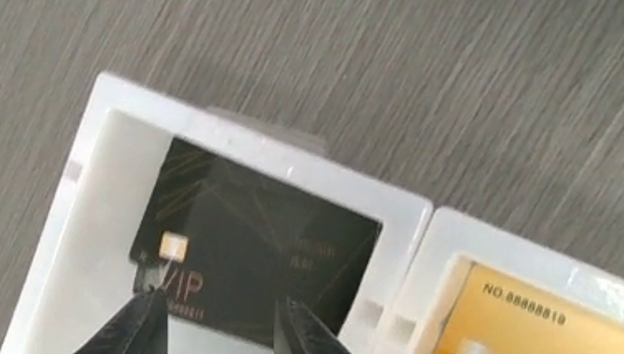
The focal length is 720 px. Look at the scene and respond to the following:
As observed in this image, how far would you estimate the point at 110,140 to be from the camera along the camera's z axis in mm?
241

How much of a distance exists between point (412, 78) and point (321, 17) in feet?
0.153

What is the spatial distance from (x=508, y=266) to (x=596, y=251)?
8.3 centimetres

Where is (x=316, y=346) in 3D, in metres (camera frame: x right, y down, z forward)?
(0.000, 0.026, 0.111)

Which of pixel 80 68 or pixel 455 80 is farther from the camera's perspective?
pixel 80 68

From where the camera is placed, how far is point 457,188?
0.276 metres

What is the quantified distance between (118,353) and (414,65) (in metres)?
0.205

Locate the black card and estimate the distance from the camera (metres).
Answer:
(269, 250), 0.255 metres

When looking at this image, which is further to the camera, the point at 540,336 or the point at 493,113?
the point at 493,113

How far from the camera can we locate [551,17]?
272 mm

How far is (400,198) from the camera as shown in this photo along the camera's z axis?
20.2 cm

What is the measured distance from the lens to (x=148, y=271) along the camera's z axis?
10.63 inches

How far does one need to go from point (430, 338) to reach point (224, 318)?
0.080 meters

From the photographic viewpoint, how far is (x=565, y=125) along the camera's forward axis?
10.47 inches

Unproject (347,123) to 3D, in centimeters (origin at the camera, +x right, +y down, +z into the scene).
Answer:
(1.3, -2.1, 29.2)

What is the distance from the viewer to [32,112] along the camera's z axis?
1.130ft

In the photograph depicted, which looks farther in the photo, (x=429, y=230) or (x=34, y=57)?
(x=34, y=57)

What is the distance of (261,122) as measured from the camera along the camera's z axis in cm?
30.1
